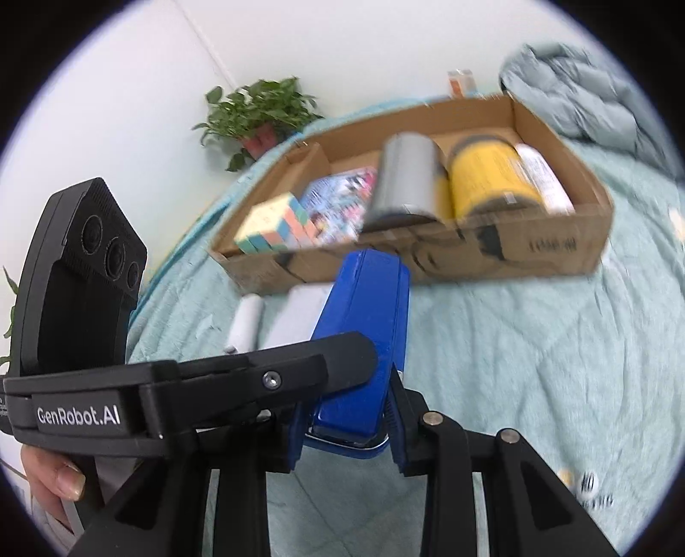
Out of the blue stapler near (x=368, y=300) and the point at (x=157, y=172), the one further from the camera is the point at (x=157, y=172).
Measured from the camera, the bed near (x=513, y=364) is 0.152 metres away.
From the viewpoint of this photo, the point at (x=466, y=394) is 0.155 metres away.
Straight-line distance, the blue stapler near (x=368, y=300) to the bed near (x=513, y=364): 0.116 metres.
